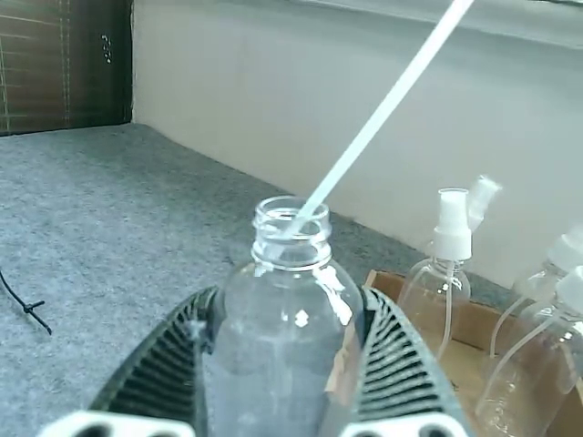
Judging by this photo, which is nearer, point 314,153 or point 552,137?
point 552,137

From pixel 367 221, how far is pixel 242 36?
0.301 metres

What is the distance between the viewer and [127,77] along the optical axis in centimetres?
71.9

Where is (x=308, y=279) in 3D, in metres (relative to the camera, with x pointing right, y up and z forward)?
(0.002, -0.016, 0.108)

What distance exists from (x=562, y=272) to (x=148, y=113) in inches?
25.80

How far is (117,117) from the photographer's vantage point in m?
0.732

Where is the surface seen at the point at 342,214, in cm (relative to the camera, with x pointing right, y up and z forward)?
(5.4, 0.6, 53.9)

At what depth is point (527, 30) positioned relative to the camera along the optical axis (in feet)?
1.185

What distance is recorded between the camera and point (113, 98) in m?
0.719

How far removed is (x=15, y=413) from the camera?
0.227 metres

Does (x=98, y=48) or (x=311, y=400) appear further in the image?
(x=98, y=48)

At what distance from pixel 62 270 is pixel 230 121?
0.339 m

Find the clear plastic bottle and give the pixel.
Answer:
[288,364]

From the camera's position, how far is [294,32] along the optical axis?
513mm

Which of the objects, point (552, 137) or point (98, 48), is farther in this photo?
point (98, 48)

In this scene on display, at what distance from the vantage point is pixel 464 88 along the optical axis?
421 millimetres

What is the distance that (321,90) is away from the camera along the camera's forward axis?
20.21 inches

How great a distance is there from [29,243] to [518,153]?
0.469 meters
